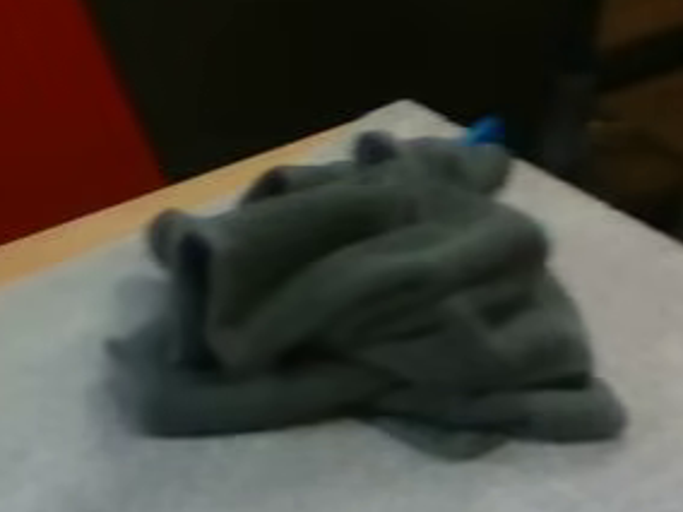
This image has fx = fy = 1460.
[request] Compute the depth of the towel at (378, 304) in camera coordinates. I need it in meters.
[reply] 0.678
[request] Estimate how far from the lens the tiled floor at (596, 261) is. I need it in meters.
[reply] Not in this picture.
